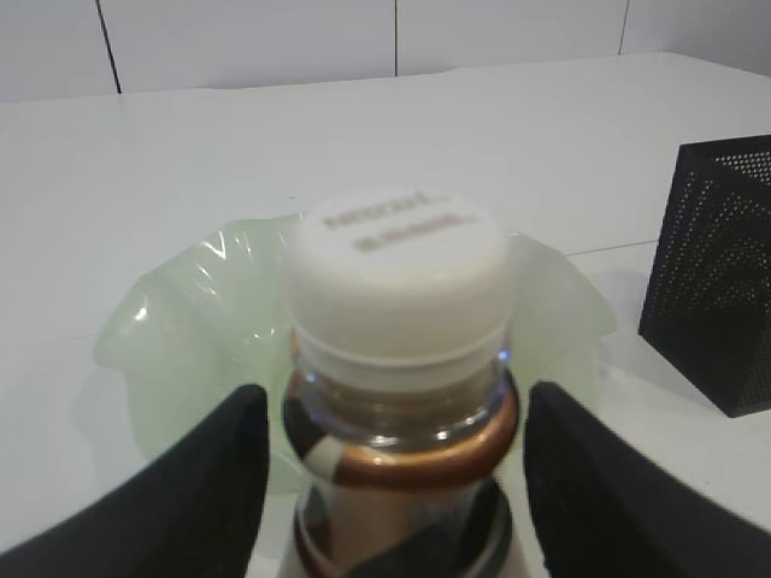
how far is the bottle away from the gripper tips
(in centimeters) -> 4.5 cm
